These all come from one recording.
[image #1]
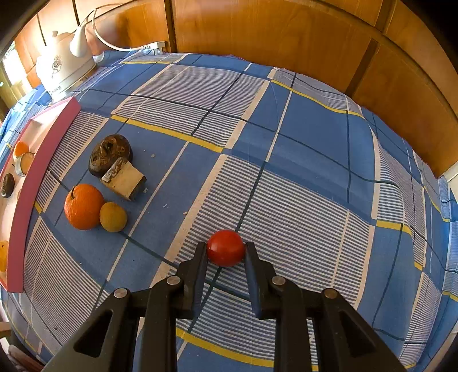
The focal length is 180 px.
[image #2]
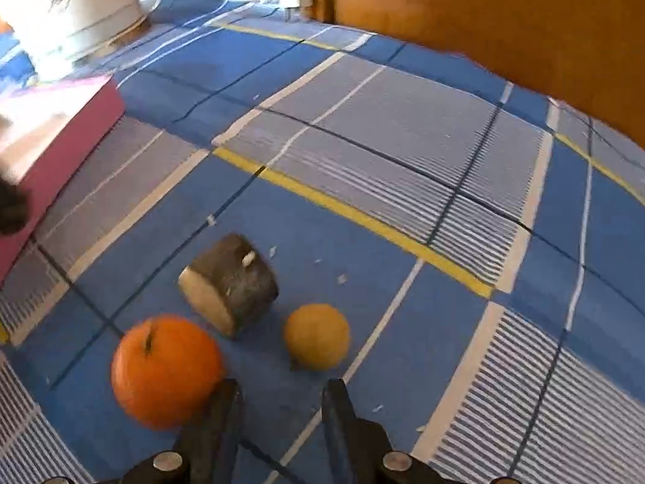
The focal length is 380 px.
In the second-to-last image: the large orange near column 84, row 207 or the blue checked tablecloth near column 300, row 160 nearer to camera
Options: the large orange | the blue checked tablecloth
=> the large orange
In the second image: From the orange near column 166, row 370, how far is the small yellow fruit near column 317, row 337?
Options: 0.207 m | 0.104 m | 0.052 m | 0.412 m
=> 0.052 m
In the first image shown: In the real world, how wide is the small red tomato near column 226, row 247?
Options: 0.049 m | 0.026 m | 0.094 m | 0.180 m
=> 0.026 m
